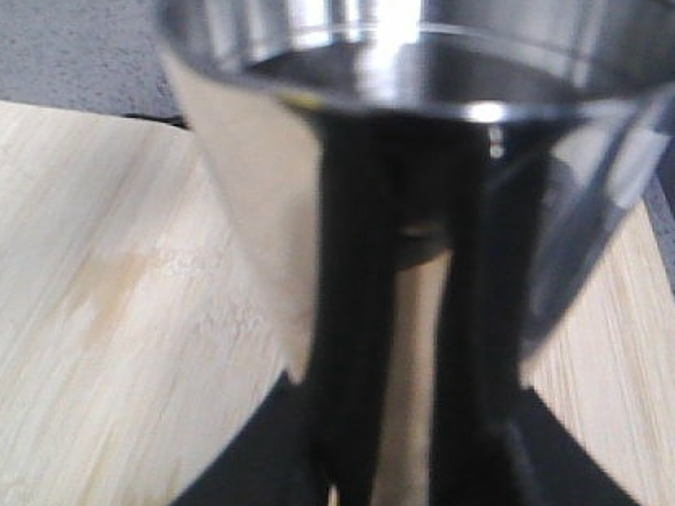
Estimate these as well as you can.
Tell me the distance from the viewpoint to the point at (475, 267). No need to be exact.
The camera is 7 centimeters from the point at (475, 267).
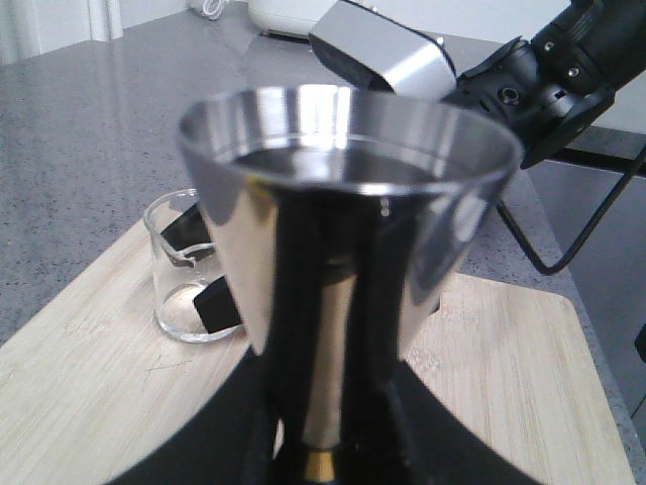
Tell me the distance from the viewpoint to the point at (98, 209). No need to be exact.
The camera is 37 centimeters from the point at (98, 209).
